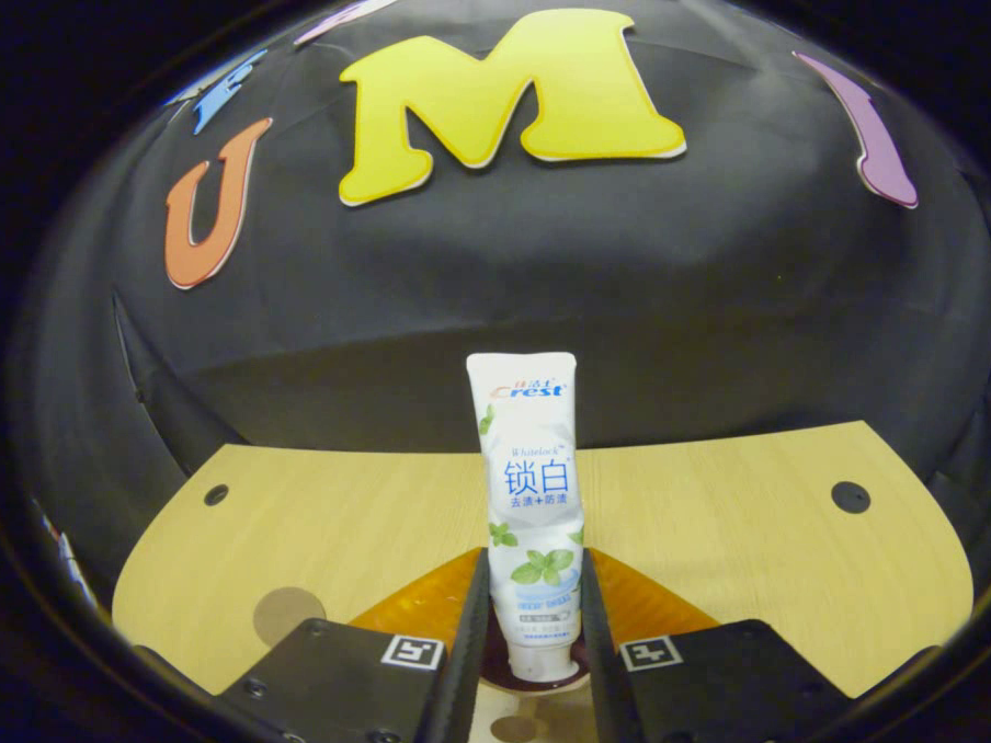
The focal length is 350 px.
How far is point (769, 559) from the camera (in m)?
0.24
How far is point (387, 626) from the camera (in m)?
0.07
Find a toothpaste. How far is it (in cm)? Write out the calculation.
Location: (532, 493)
Opposite edges: (487, 519), (583, 514)
Span in the image = √((583 − 487)² + (519 − 514)²) = 96 px
True span ≈ 3.4 cm
Distance from the camera = focal length × true span / span in the image = 350 × 3.4 / 96 = 12.4 cm
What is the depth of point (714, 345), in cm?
33.0
